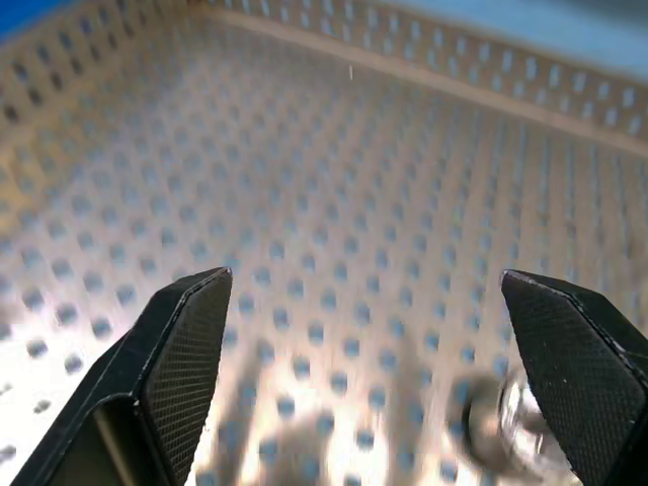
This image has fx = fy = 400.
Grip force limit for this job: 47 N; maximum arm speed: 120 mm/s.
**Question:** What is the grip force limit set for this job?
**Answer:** The grip force limit is 47 N.

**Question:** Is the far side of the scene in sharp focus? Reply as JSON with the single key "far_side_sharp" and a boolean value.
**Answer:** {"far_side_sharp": false}

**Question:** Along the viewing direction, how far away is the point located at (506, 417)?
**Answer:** approx. 13.1cm

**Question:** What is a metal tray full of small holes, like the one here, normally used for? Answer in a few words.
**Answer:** Holding items while letting liquid drain

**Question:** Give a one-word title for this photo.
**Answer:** Gripper

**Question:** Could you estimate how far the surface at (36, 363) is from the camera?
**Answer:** approx. 14.2cm

